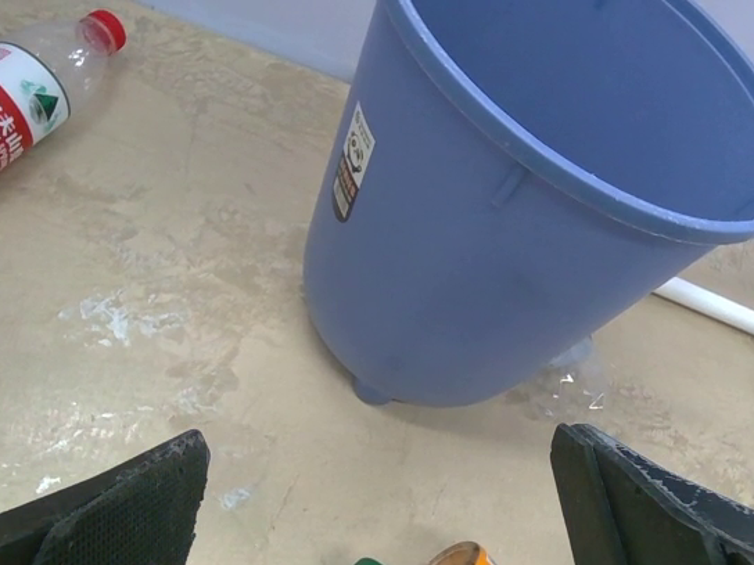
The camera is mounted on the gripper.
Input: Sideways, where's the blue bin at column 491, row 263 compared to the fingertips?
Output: Right 41 mm.
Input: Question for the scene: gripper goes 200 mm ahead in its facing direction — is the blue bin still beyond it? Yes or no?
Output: No.
